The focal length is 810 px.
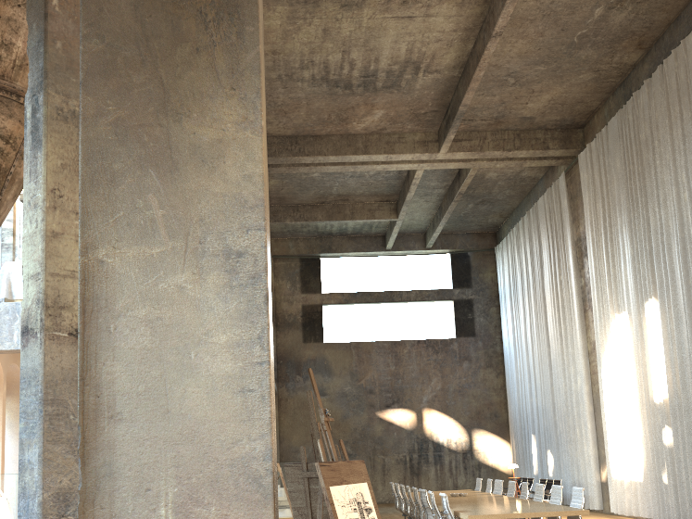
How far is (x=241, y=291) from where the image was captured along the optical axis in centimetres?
473

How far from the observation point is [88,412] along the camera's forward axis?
451 centimetres

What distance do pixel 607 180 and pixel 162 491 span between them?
16.1m

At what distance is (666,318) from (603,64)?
17.9ft

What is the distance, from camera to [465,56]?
54.6 feet

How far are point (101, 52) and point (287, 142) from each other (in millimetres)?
15101

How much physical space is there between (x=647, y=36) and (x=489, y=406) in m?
15.2

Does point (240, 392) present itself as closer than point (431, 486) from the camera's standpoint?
Yes

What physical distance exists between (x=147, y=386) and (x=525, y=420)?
2225 centimetres

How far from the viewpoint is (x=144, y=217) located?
15.8 ft

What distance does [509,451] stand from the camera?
2786 centimetres

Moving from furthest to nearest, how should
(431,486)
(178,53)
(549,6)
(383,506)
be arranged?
(431,486) → (383,506) → (549,6) → (178,53)

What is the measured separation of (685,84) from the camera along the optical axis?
49.0 feet

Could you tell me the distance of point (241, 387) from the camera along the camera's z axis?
4.59 metres

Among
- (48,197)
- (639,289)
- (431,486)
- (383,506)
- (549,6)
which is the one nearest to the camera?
(48,197)

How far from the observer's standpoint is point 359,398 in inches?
1104

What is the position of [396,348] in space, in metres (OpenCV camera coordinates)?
(1.76, 3.12, 28.53)

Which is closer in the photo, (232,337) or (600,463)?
(232,337)

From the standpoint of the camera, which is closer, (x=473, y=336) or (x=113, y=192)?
(x=113, y=192)

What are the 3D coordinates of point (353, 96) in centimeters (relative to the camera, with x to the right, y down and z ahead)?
(16, -353, 1819)

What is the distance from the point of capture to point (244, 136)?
4.96 metres

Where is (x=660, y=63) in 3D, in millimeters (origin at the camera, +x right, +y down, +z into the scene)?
(6095, -3774, 16323)

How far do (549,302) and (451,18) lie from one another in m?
10.0
